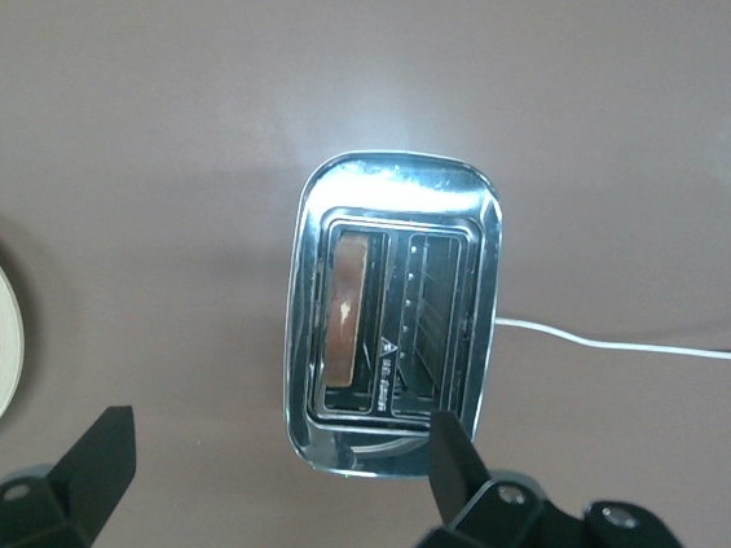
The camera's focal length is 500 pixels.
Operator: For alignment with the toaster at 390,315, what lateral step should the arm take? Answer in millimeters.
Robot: About 66 mm to the right.
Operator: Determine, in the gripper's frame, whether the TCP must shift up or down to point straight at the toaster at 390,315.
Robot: Move the gripper down.
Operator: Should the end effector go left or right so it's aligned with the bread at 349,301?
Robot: I'd say right.
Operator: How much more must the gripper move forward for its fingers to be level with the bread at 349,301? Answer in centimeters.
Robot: Roughly 21.3 cm ahead of the tips.
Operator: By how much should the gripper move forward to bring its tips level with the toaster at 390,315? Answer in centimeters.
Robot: It's 21.4 cm.
